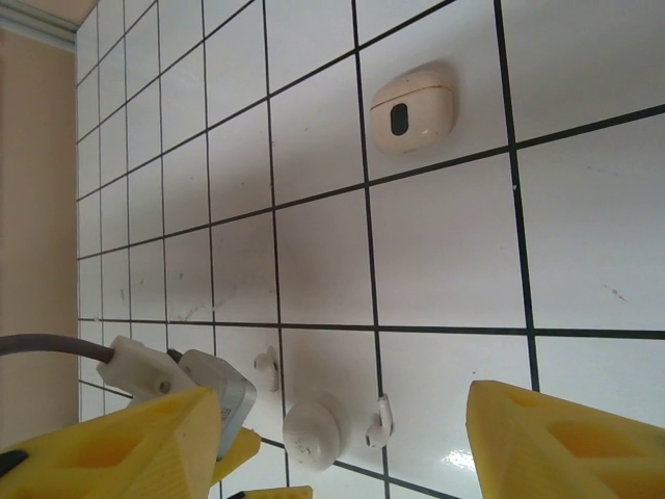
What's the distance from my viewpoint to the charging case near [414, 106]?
23.8 cm.

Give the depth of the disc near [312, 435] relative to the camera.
29.4 cm.

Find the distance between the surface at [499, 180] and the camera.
22.8 cm.

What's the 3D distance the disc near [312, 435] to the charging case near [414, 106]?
23.1 cm.

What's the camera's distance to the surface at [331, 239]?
31.0 cm.

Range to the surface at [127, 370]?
19.4 cm.

